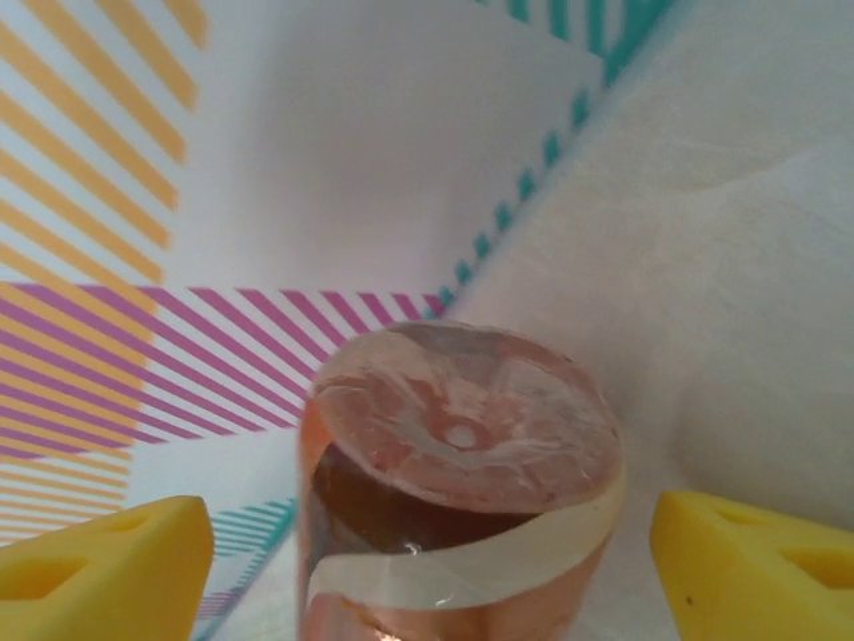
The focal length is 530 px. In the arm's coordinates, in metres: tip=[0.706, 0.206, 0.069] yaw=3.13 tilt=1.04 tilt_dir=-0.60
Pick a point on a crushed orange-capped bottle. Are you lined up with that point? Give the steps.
Crushed orange-capped bottle: at (463, 477)
Spot straight below the gripper: (429, 520)
Offset right in the picture ~ 0.015 m
Offset up in the picture ~ 0.011 m
Picture right, in the arm's axes = (cos(yaw), sin(yaw)) = (cos(3.13), sin(3.13)) = (-1.000, 0.012)
Picture up, in the arm's axes = (-sin(yaw), cos(yaw)) = (-0.012, -1.000)
Move = offset right * picture right + offset up * picture up = 0.015 * (-1.000, 0.012) + 0.011 * (-0.012, -1.000) = (-0.015, -0.011) m
New position = tip + move = (0.706, 0.206) + (-0.015, -0.011) = (0.691, 0.195) m
Distance to move = sqrt((-0.015)**2 + (-0.011)**2) = 0.019 m
Lined up (within 0.02 m)? 0.019 < 0.02, so yes
